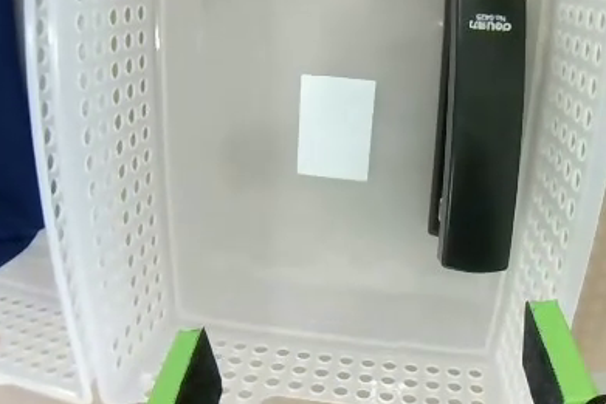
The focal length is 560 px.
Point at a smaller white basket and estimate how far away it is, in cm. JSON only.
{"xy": [0, 325], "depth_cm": 30.6}
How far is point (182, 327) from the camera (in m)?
0.321
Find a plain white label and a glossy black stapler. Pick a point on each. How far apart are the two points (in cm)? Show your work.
Plain white label: at (337, 127), depth ≈ 27.1 cm
Glossy black stapler: at (479, 124), depth ≈ 21.6 cm
Gap across the image ≈ 5.5 cm
Depth gap = 27.1 - 21.6 = 5.5 cm
Distance = sqrt(gap across the image^2 + depth gap^2) = sqrt(5.5^2 + 5.5^2) = 7.8 cm
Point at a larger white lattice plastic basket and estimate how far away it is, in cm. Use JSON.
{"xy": [107, 101], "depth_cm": 23.8}
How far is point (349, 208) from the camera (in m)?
0.284
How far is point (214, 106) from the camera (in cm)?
27.7
